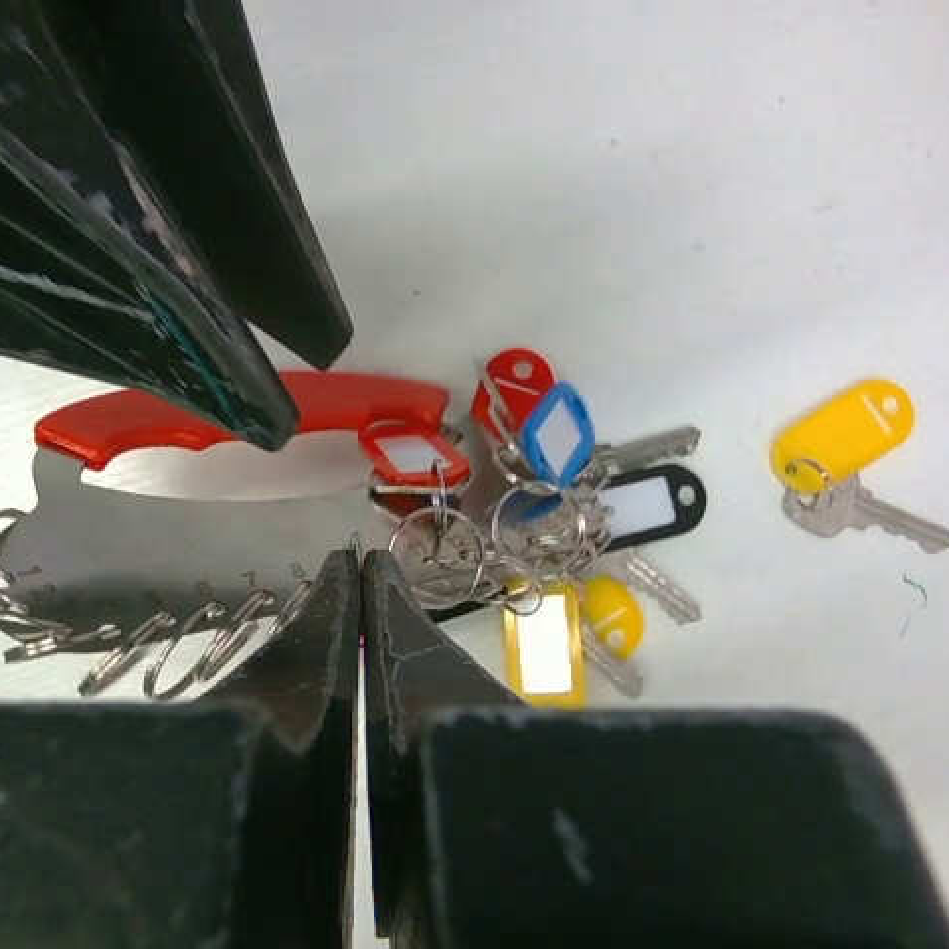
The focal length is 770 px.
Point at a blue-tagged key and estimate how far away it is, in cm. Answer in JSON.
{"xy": [556, 435], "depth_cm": 22.1}
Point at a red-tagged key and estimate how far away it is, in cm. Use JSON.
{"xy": [520, 376], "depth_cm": 23.6}
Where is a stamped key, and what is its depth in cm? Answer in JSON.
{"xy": [845, 505], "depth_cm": 23.4}
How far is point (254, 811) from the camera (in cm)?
3.6
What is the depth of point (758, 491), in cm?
23.6
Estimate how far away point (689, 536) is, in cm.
23.5
